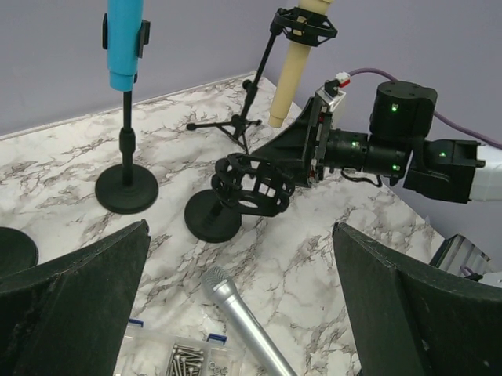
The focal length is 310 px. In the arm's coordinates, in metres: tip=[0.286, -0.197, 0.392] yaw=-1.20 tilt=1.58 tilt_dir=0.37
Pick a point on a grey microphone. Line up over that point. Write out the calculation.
Grey microphone: at (220, 289)
Where the gripper would land: (167, 372)
Error right in the image ≈ 0.059 m
Error up in the image ≈ 0.109 m
Image right, in the arm's axes = (cos(yaw), sin(yaw)) = (cos(-1.20), sin(-1.20)) = (0.362, -0.932)
Image up, in the arm's axes = (-sin(yaw), cos(yaw)) = (0.932, 0.362)
Move = error right × image right + error up × image up = 0.059 × (0.362, -0.932) + 0.109 × (0.932, 0.362) = (0.123, -0.016) m
New position = tip + move = (0.286, -0.197) + (0.123, -0.016) = (0.409, -0.213) m
Distance to move = √(0.123² + (-0.016)²) = 0.124 m
Lined up before the move (within 0.02 m)? 0.124 ≥ 0.02, so no
